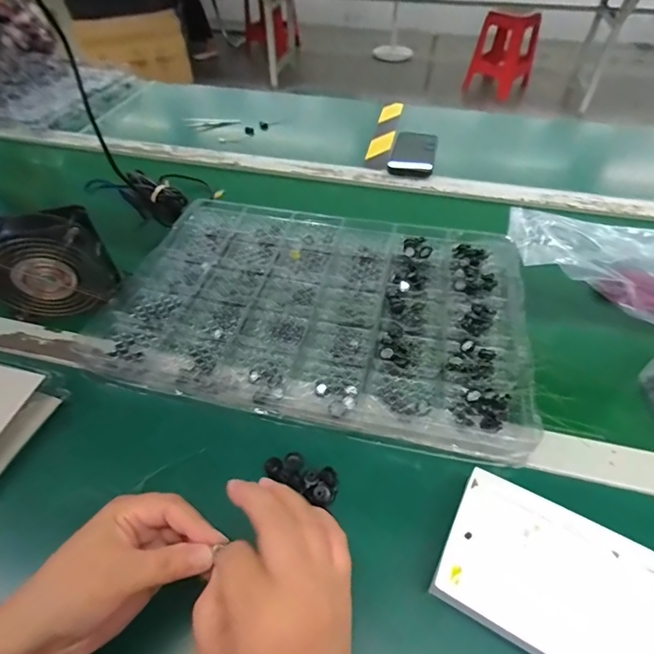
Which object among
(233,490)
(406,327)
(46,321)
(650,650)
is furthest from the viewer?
(46,321)

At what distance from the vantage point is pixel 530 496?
0.354 meters

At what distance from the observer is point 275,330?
0.472 m

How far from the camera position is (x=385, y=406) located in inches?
15.91

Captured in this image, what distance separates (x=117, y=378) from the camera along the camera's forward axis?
0.436 m

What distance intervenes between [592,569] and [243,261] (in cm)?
47.7

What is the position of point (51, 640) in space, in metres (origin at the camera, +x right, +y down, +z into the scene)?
(-0.150, 0.170, 0.231)

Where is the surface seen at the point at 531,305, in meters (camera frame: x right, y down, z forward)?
(0.276, -0.029, 0.575)

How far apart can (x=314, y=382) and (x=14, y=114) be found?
985 mm

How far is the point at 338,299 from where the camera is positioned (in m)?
0.506

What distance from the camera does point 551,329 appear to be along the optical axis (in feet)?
1.885

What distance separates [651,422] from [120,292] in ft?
2.198

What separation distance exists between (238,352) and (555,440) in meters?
0.315

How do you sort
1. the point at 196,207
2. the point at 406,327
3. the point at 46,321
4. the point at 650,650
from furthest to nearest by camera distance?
the point at 196,207
the point at 46,321
the point at 406,327
the point at 650,650

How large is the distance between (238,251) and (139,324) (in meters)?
0.168

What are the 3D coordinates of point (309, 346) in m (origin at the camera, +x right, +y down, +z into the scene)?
(-0.019, 0.021, 0.451)

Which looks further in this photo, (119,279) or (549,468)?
(119,279)

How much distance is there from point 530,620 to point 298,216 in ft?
1.660

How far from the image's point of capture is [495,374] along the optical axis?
42.2 cm

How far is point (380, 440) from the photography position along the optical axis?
0.391 meters

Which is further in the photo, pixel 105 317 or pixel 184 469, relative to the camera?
pixel 105 317

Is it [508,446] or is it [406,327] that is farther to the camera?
[406,327]

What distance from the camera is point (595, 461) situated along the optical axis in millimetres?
378
